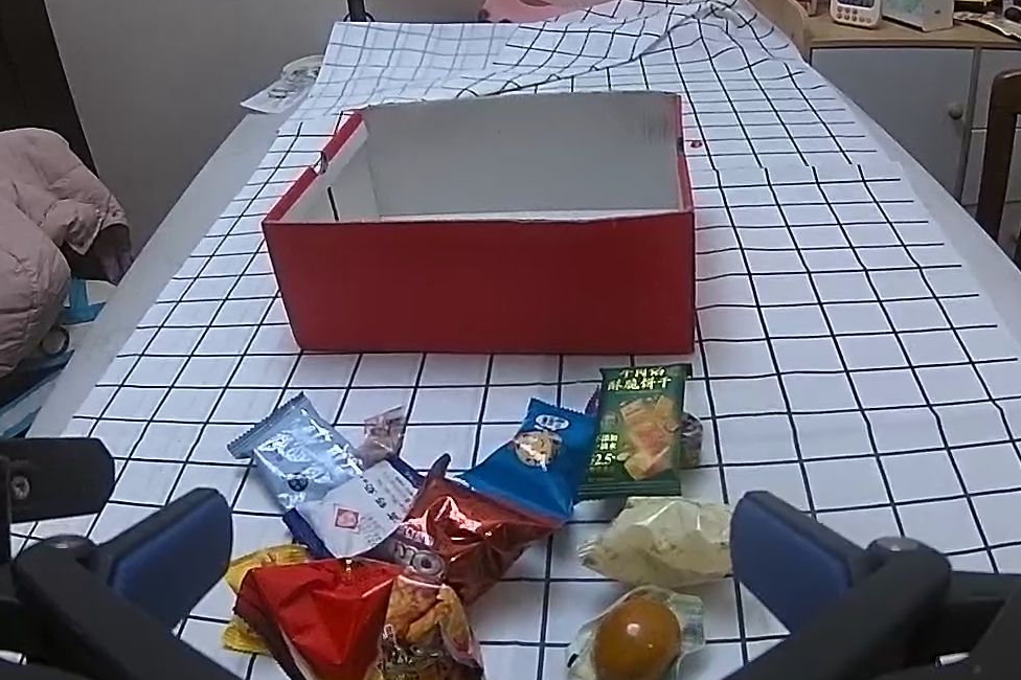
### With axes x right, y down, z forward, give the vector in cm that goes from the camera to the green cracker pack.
(7.9, 6.0, 39.9)

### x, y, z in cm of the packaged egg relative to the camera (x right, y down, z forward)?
(6.4, 14.0, 30.6)

